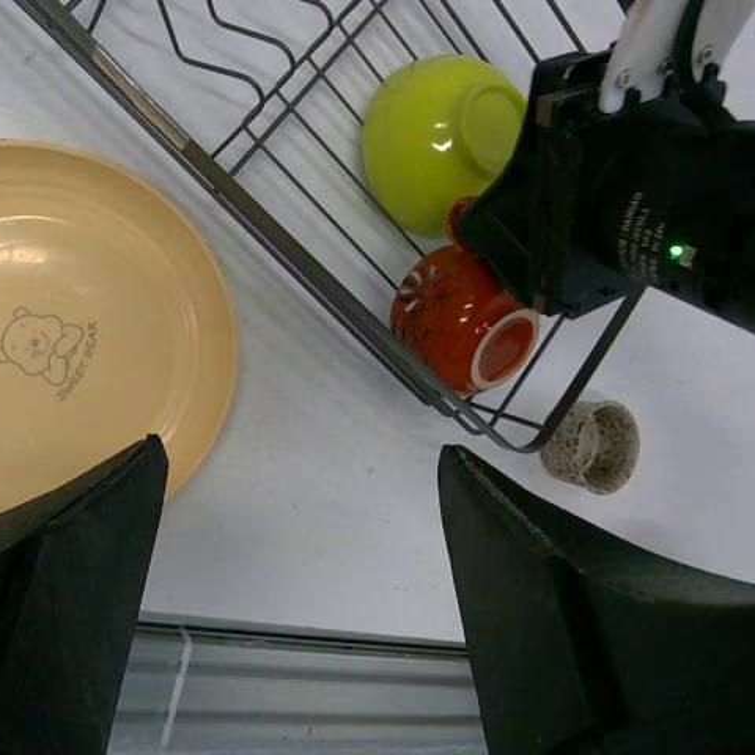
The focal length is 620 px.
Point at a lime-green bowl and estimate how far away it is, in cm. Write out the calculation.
Location: (444, 118)
Edges: (378, 197), (494, 70)
Span in the image = √((494 − 378)² + (197 − 70)²) = 172 px
Physical span ≈ 9.6 cm
Depth = focal length × physical span ÷ span in the image = 620 × 9.6 ÷ 172 = 34.6 cm
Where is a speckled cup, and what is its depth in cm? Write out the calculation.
Location: (595, 447)
Edges: (571, 482), (627, 407)
Span in the image = √((627 − 571)² + (482 − 407)²) = 94 px
Physical span ≈ 7.4 cm
Depth = focal length × physical span ÷ span in the image = 620 × 7.4 ÷ 94 = 48.8 cm
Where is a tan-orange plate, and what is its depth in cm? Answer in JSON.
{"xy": [29, 313], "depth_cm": 31.4}
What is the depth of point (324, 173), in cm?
39.0
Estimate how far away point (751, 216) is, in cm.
18.1
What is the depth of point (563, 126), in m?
0.213
